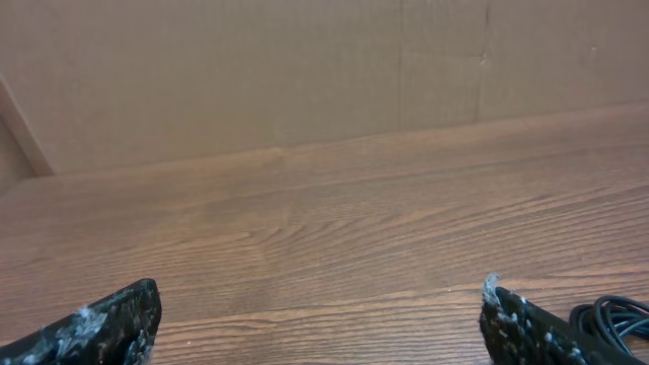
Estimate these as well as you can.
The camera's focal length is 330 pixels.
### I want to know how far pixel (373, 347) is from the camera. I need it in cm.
25.8 cm.

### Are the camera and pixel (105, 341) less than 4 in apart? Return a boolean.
True

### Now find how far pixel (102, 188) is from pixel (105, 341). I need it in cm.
59.0 cm.

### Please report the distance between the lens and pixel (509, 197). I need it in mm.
407 mm.

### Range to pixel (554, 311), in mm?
267 mm.

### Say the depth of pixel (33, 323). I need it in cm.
31.7 cm.

